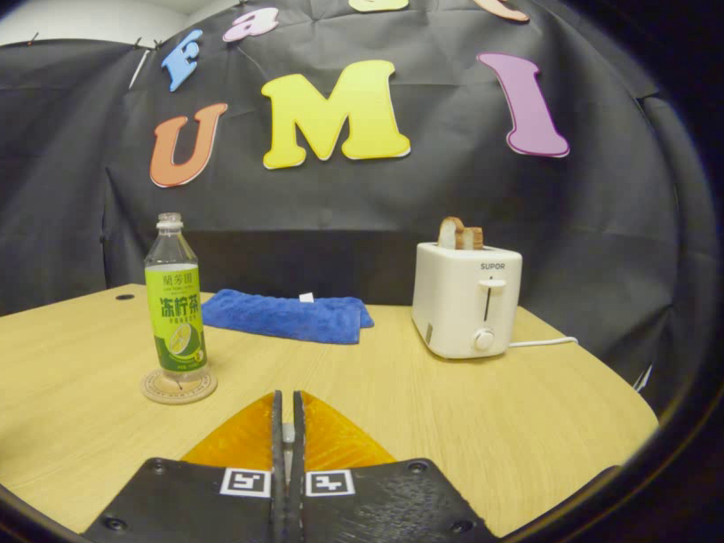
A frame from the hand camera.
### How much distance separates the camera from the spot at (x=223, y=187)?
About 72.3 centimeters from the camera.

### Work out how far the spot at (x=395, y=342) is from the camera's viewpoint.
I'd estimate 44.8 centimeters.

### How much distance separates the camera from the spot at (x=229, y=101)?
Depth: 69.6 centimeters.

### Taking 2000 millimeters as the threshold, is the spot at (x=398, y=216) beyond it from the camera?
No.

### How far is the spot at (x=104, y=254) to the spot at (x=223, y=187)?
Roughly 65.6 centimeters.

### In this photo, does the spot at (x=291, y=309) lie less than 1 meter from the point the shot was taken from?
Yes.

